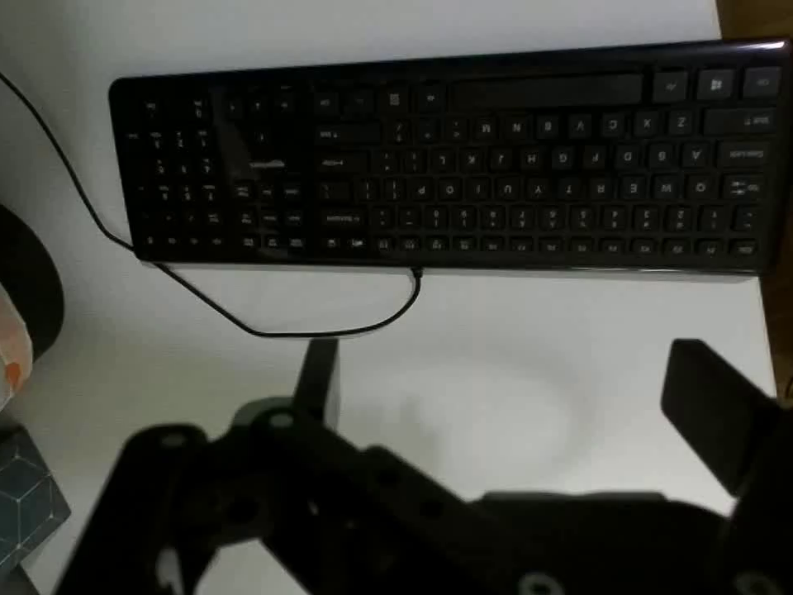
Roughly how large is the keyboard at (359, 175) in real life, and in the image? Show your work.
True size ≈ 45.2 cm
Edge pixels: (122, 187), (789, 154)
Size in pixels = sqrt((789 - 122)^2 + (187 - 154)^2) = 668 px
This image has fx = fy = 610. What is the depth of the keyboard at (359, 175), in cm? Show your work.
Depth = focal length * true size / size in pixels = 610 * 45.2 / 668 = 41.3 cm
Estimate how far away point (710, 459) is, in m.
0.14
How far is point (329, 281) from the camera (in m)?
0.47
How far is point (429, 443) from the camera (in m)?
0.51
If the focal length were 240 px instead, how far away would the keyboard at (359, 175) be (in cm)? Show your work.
Depth = focal length * true size / size in pixels = 240 * 45.2 / 668 = 16.2 cm
